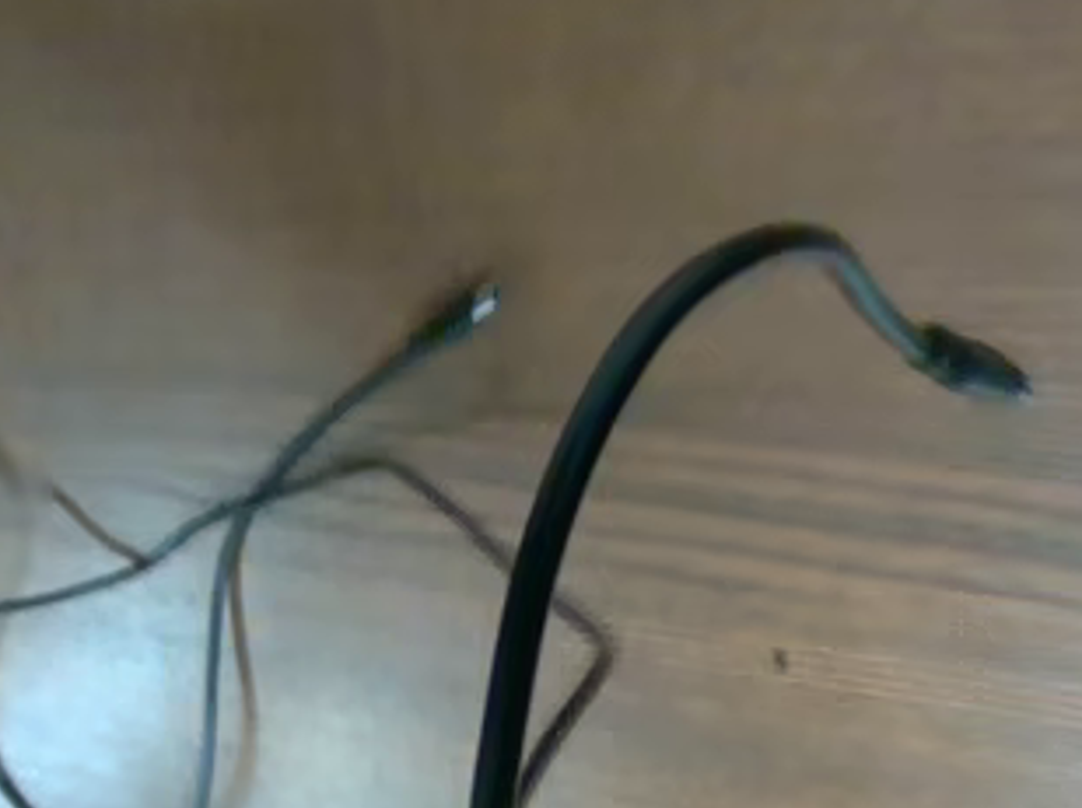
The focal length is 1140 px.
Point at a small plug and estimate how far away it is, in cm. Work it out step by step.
Position in the image: (964, 362)
Opposite edges: (925, 349), (1029, 390)
Span in the image = sqrt((1029 - 925)**2 + (390 - 349)**2) = 112 px
Real span ~ 2.3 cm
Distance = focal length * real span / span in the image = 1140 * 2.3 / 112 = 23.4 cm
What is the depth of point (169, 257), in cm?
32.0
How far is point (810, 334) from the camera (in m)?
0.25
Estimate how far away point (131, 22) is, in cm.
29.9
